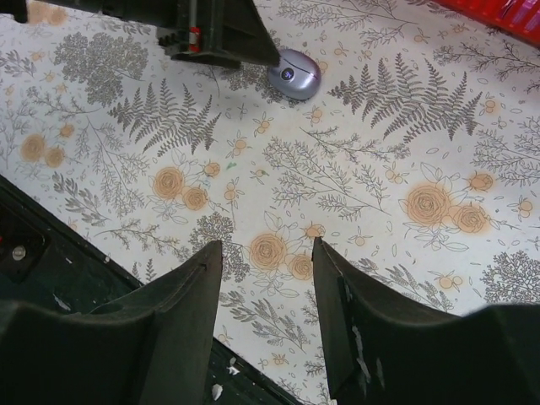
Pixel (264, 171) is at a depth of 14.8 inches.
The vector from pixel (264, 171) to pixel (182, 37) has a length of 6.2 inches.
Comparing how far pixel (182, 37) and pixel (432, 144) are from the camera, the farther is pixel (432, 144).
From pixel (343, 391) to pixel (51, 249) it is 17.4 inches.
